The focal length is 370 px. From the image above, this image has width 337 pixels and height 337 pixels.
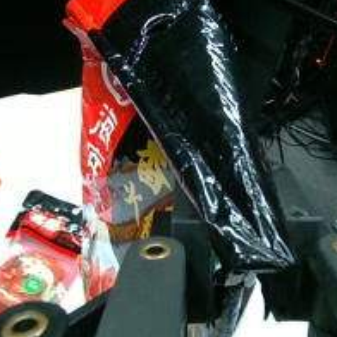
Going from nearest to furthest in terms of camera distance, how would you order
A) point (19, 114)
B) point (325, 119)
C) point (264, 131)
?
point (19, 114), point (264, 131), point (325, 119)

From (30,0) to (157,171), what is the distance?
136.4 cm

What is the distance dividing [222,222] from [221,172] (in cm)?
1.2

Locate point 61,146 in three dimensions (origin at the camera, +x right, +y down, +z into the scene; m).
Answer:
(-0.154, -0.031, 0.553)

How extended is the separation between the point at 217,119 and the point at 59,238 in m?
0.367

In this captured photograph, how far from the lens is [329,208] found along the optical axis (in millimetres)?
1524

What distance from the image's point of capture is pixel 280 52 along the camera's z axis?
1.552 meters

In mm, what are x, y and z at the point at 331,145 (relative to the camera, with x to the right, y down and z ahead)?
(847, -121, 1877)

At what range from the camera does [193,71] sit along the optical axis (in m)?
0.095

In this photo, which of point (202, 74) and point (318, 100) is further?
point (318, 100)

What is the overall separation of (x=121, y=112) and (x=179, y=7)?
0.047 meters

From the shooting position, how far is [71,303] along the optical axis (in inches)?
14.67

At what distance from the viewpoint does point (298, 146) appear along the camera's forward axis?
1834 mm

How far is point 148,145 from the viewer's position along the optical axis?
0.424 feet

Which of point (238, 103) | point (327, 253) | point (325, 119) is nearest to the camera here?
point (327, 253)

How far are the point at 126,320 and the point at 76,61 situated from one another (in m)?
1.563

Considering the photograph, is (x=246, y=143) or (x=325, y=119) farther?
(x=325, y=119)

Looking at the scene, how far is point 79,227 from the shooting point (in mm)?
434

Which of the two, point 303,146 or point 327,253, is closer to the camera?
point 327,253

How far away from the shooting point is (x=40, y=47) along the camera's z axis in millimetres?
1386

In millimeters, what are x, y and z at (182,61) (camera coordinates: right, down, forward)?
(4, -28, 98)

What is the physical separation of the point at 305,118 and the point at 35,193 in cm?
189.4

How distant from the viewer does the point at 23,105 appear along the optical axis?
61.6cm
